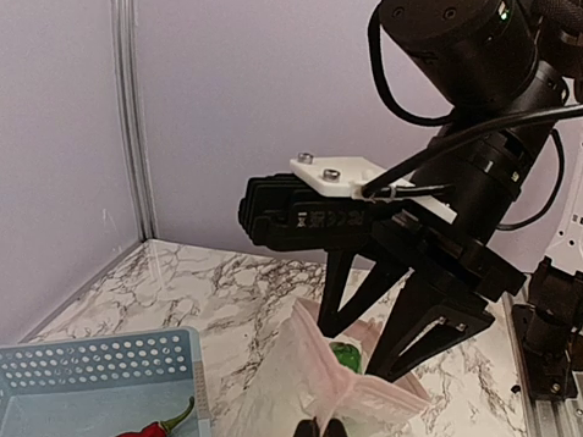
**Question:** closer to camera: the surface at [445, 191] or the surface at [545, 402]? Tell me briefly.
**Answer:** That would be the surface at [445, 191].

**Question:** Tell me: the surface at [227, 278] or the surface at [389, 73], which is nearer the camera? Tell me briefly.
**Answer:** The surface at [389, 73] is closest.

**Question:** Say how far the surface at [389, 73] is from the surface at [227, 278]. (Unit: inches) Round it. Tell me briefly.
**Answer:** About 17 inches, straight-line.

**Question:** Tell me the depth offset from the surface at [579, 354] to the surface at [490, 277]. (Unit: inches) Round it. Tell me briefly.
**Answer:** Approximately -11 inches.

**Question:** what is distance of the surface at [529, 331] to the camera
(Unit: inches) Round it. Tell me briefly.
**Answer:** 19 inches, roughly.

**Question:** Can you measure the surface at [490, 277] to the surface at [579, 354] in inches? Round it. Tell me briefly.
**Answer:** Looks like 18 inches.

